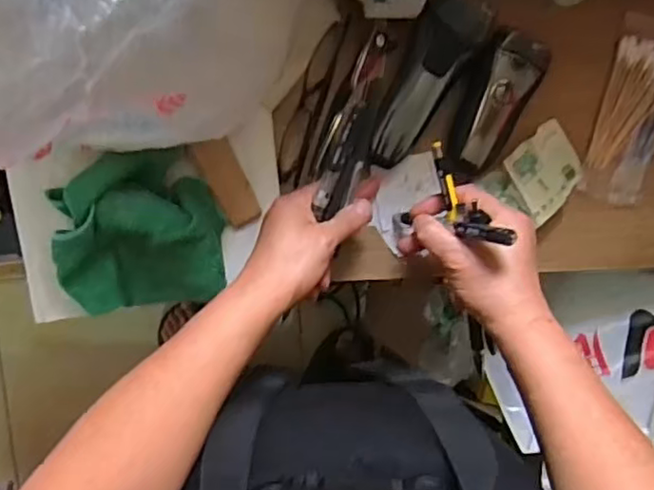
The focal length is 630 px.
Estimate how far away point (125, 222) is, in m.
0.451
